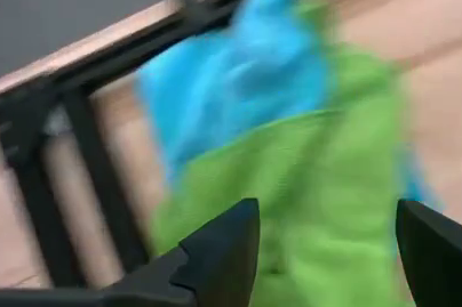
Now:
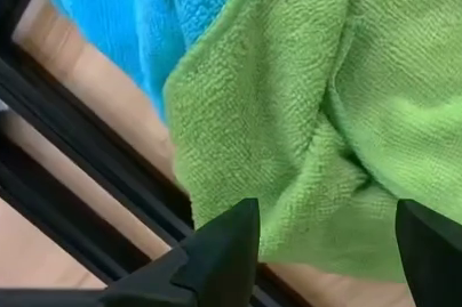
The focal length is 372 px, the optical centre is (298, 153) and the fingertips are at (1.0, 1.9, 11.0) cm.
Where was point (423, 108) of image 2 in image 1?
[328, 238]
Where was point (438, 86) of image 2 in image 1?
[339, 227]
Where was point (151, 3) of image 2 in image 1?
[203, 117]
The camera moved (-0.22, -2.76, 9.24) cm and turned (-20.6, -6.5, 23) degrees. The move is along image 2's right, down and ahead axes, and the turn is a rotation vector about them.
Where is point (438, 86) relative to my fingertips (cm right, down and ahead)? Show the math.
Same point in image 1: (339, 227)
Lens distortion: small
With the camera's turn undone = (339, 227) rotated by (20.6, 6.5, -23) degrees = (381, 64)
Shift in x = 381 - 438 = -57 px
Pixels from centre = 381 - 298 = 83 px
Depth = (focal length · move right - pixels from centre · move ahead) / shift = (372 · (-0.22) - 83 · 9.24) / (-57) = (-81.84 - 766.92) / (-57) = -848.76 / (-57) = 14.9 cm
Right of the camera = (x - centre x) · depth / focal length = (438 - 298) · 14.9 / 372 = 5.6 cm
Down from the camera = (y - centre y) · depth / focal length = (86 - 153) · 14.9 / 372 = -2.7 cm
Offset = (right, down, depth) - fingertips = (5.6, -2.7, 14.9) - (1.0, 1.9, 11.0) = (4.6, -4.6, 3.9) cm
Is that point where the fingertips would close? no
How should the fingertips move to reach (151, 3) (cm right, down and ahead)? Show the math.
Same point in image 1: (203, 117)
Lens distortion: small
With the camera's turn undone = (203, 117) rotated by (20.6, 6.5, -23) degrees = (205, 13)
Shift in x = 205 - 151 = 54 px
Pixels from centre = 205 - 298 = -93 px
Depth = (focal length · move right - pixels from centre · move ahead) / shift = (372 · (-0.22) - (-93) · 9.24) / 54 = (-81.84 - (-859.32)) / 54 = 777.48 / 54 = 14.4 cm
Right of the camera = (x - centre x) · depth / focal length = (151 - 298) · 14.4 / 372 = -5.7 cm
Down from the camera = (y - centre y) · depth / focal length = (3 - 153) · 14.4 / 372 = -5.8 cm
Offset = (right, down, depth) - fingertips = (-5.7, -5.8, 14.4) - (1.0, 1.9, 11.0) = (-6.7, -7.7, 3.4) cm
Is that point where the fingertips would close? no
